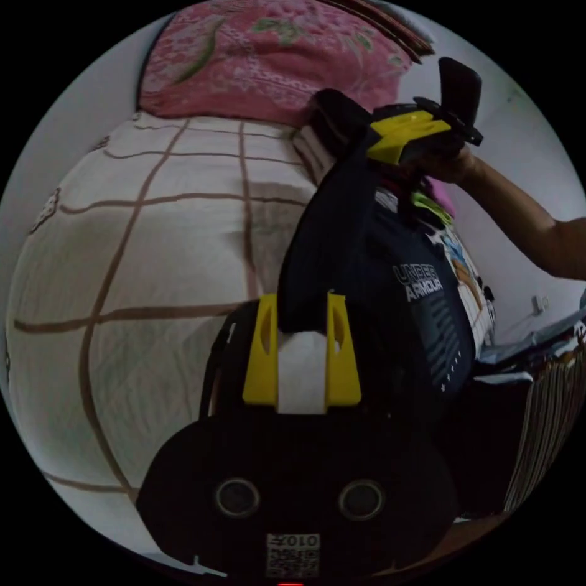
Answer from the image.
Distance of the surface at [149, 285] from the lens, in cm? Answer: 16.5 centimeters
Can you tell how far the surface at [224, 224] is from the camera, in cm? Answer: 24.3 centimeters
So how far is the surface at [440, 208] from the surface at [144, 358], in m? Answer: 0.947 meters
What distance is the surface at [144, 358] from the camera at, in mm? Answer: 134 millimeters
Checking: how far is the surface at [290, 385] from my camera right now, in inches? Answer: 7.3 inches
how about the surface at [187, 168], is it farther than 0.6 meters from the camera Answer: No
